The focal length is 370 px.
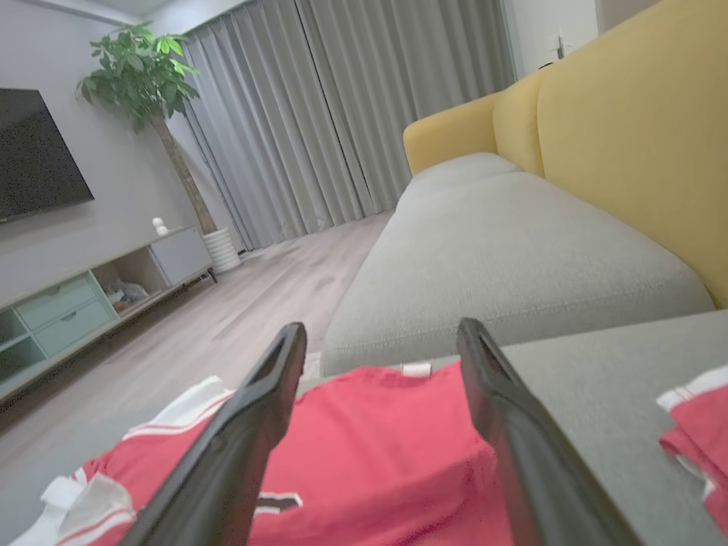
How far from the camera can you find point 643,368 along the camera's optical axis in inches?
10.54

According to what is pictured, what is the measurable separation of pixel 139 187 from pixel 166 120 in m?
0.803

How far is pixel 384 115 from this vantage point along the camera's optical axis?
348.9cm

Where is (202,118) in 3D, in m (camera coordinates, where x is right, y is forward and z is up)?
(-1.575, 3.797, 1.499)

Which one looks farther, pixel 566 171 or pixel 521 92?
pixel 521 92

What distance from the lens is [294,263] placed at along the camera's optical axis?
9.447ft

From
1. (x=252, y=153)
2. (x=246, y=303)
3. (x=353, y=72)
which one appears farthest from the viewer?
(x=252, y=153)

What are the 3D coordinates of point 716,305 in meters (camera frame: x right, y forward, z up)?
(0.466, 0.464, -0.041)

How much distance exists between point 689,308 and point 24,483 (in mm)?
839

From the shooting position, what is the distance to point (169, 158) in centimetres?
343.2

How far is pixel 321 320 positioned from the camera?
1.608 metres

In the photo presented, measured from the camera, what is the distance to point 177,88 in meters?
2.983

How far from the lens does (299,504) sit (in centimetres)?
23.8

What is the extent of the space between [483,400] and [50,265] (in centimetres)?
290.5

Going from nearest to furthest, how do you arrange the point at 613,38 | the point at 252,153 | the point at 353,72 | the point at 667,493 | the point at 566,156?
the point at 667,493 → the point at 613,38 → the point at 566,156 → the point at 353,72 → the point at 252,153

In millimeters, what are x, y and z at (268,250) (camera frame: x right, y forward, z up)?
(-972, 3862, 222)

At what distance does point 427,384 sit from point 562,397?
0.368 feet

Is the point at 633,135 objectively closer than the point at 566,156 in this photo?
Yes

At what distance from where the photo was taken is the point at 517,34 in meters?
2.712

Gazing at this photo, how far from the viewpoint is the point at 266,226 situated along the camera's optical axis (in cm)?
403.8

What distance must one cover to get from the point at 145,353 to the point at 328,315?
109.9 cm

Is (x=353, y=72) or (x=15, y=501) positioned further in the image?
(x=353, y=72)

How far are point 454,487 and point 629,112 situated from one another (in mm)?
722
